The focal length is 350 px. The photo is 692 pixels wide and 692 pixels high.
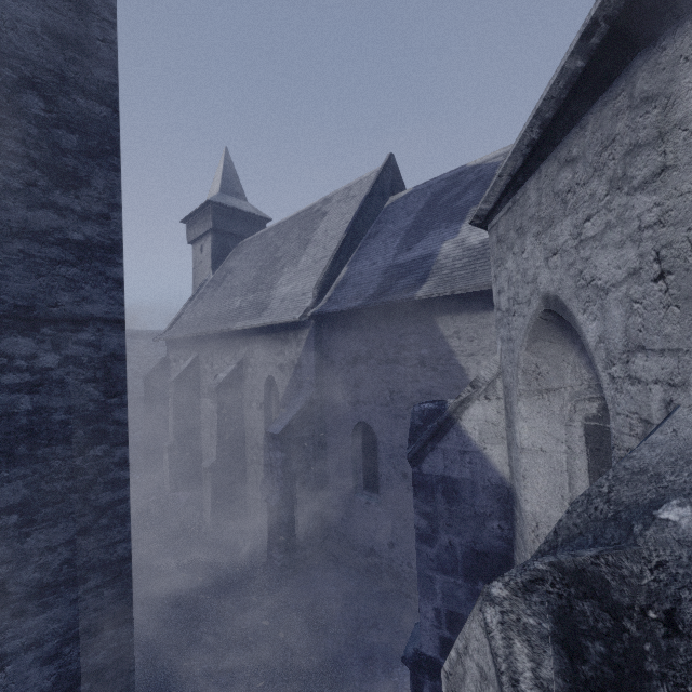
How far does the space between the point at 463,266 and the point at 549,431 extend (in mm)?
5056

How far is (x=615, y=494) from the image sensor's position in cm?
135

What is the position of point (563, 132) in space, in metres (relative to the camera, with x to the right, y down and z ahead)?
(1.42, -1.39, 2.26)

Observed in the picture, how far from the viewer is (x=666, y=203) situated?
1557 millimetres

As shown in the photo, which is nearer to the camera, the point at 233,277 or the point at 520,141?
the point at 520,141

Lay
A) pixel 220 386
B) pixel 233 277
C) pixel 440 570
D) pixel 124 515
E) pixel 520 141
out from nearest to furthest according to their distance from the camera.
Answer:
pixel 520 141 < pixel 124 515 < pixel 440 570 < pixel 220 386 < pixel 233 277

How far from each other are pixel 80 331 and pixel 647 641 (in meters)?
4.20

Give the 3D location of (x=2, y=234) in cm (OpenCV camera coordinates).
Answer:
(-291, -95, 293)

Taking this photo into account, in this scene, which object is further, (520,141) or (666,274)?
(520,141)

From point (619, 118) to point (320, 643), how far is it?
9480mm

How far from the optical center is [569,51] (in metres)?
1.82

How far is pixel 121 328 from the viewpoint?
3.52 m

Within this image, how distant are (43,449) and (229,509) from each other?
1112 cm

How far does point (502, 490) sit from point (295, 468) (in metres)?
7.05

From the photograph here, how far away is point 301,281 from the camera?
11.9m

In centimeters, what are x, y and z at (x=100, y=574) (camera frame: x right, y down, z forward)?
(-238, 221, 334)

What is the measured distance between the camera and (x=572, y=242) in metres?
2.24

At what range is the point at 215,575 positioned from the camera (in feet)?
30.1

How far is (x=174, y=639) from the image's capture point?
712 cm

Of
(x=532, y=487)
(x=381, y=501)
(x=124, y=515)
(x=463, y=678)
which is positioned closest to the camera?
(x=463, y=678)

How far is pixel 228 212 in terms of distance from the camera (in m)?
21.8

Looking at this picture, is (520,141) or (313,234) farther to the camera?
(313,234)

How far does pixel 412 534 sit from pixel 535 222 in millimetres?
7811
